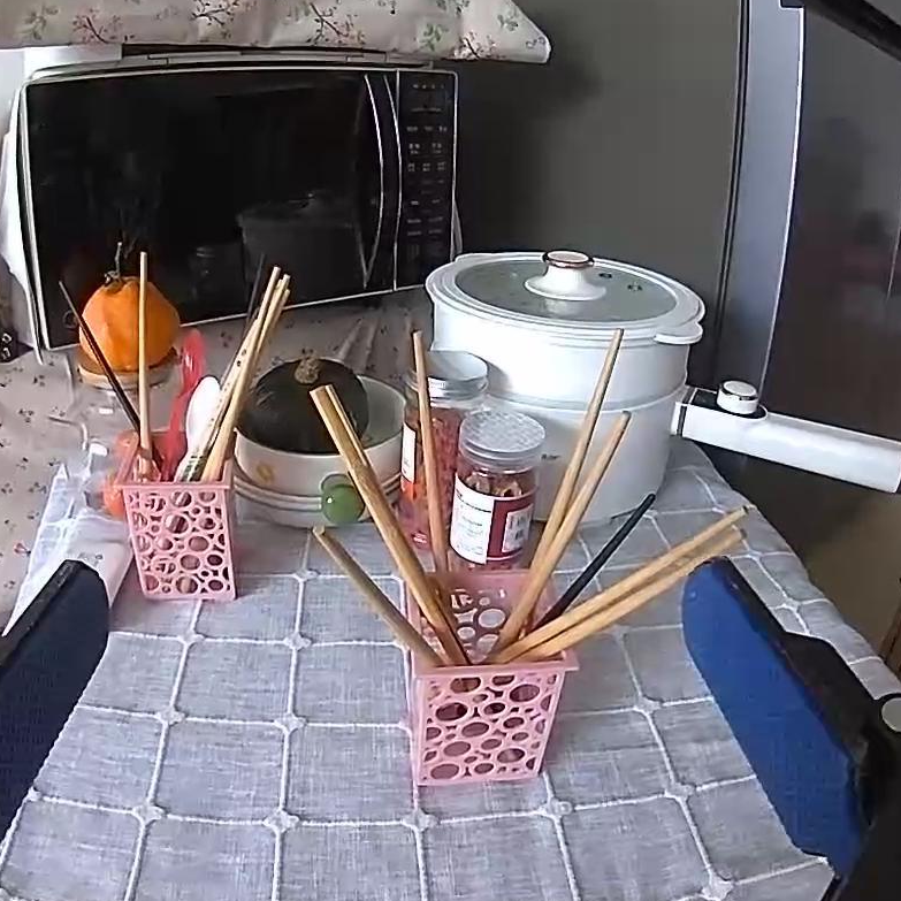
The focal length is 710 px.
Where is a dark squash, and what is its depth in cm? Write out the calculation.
Position in the image: (281, 415)
Edge pixels: (297, 452), (318, 356)
Apparent span = sqrt((318 - 297)^2 + (452 - 356)^2) = 98 px
Actual span: about 8.0 cm
Depth = focal length * actual span / apparent span = 710 * 8.0 / 98 = 58.0 cm
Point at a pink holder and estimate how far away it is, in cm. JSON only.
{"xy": [178, 525], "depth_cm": 44.6}
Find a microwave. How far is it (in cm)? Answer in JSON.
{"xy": [319, 167], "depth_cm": 67.7}
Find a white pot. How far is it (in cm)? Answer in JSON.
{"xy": [536, 318], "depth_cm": 50.7}
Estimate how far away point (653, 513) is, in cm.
57.5
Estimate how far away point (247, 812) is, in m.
0.31
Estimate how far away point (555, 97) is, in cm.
83.1
